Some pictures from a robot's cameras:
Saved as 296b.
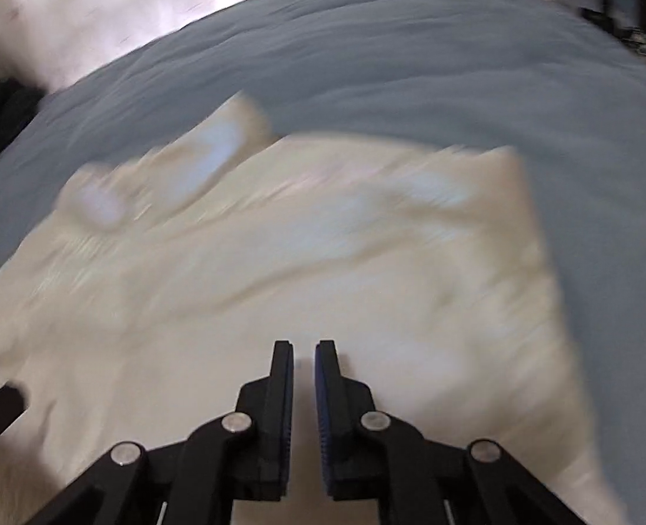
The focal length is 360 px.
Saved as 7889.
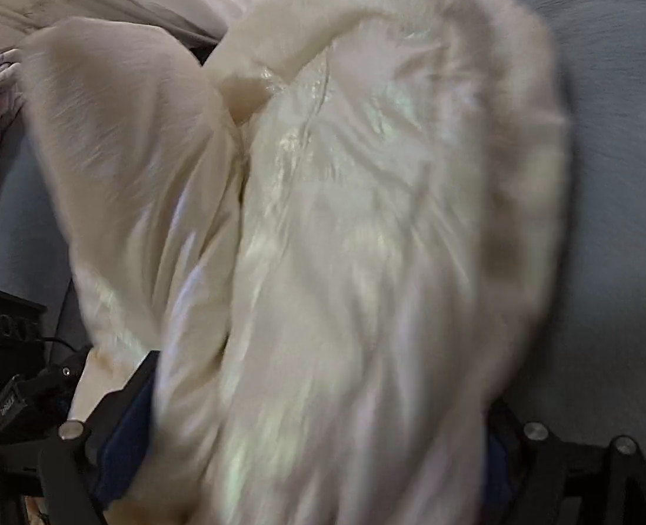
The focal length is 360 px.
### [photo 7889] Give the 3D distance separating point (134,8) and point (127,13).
Approximately 3.6 cm.

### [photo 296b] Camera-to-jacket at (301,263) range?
Approximately 19.3 cm.

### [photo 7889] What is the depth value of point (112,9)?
Approximately 75.7 cm.

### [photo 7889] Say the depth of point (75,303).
Approximately 58.1 cm.

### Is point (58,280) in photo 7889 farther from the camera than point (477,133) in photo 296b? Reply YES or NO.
YES.

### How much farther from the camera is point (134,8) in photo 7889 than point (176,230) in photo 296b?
51.1 cm.

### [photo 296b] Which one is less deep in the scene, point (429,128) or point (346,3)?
Point (429,128).

